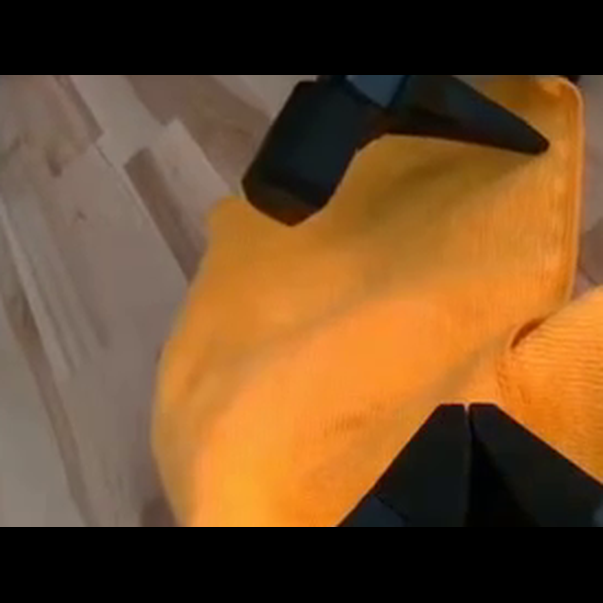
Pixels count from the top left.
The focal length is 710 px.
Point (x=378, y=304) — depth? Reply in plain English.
Measured from the camera, point (x=378, y=304) is 0.292 m away.
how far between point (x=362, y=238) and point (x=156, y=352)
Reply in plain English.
The Euclidean distance from point (x=362, y=238) to point (x=156, y=352) measures 0.118 m.
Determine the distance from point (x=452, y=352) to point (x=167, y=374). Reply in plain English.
The estimated distance from point (x=167, y=374) to point (x=452, y=352) is 0.130 m.
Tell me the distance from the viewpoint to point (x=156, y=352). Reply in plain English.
The z-distance from the camera to point (x=156, y=352) is 0.358 m.
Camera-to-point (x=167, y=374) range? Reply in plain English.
Point (x=167, y=374) appears at a camera distance of 0.326 m.
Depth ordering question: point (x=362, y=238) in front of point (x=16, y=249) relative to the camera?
Yep.
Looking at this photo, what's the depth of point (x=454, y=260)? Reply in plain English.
Along the camera's viewing axis, point (x=454, y=260) is 0.287 m out.
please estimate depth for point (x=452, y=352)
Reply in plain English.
From the look of it, point (x=452, y=352) is 0.270 m from the camera.
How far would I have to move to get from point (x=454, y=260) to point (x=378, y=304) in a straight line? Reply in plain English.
The direct distance between point (x=454, y=260) and point (x=378, y=304) works out to 0.036 m.
